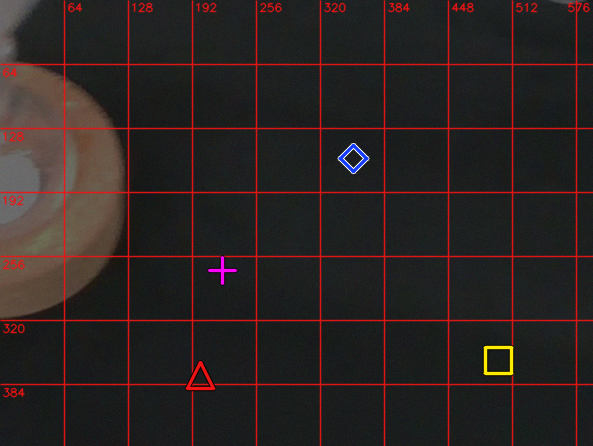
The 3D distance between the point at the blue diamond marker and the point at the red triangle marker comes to 4 in.
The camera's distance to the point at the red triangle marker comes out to 13 in.
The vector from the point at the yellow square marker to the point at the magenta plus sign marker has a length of 4 in.
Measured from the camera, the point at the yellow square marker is 14 in away.
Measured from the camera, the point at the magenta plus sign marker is 14 in away.
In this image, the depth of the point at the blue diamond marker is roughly 15 in.
